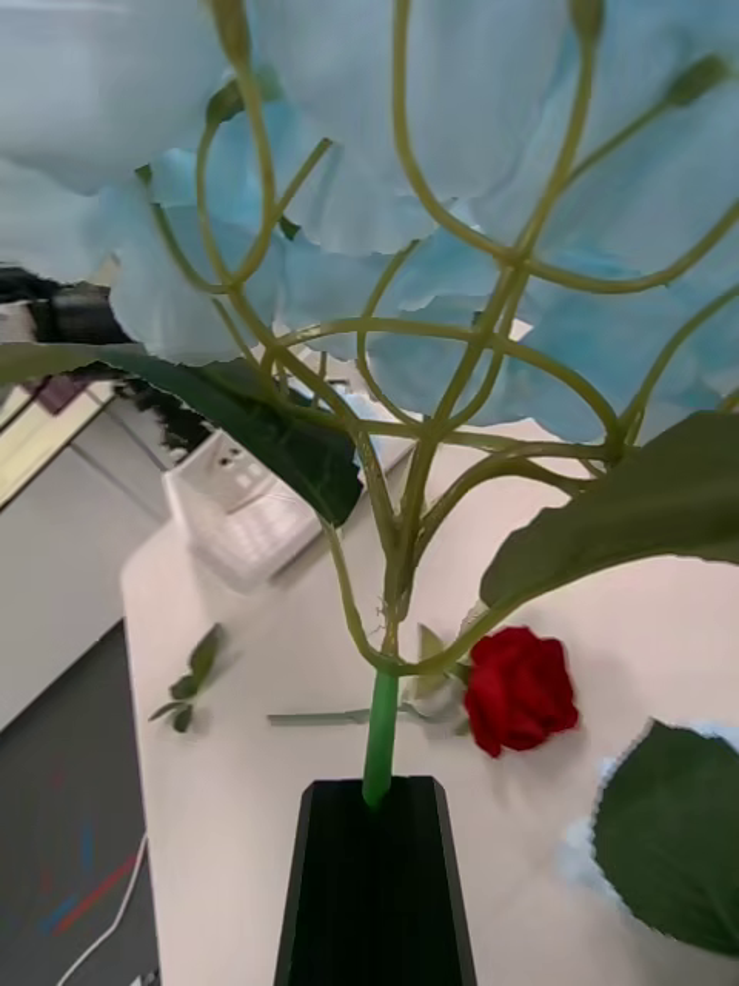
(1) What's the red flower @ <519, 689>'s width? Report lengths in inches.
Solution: 3.0 in
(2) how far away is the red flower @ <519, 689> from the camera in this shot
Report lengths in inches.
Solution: 15.4 in
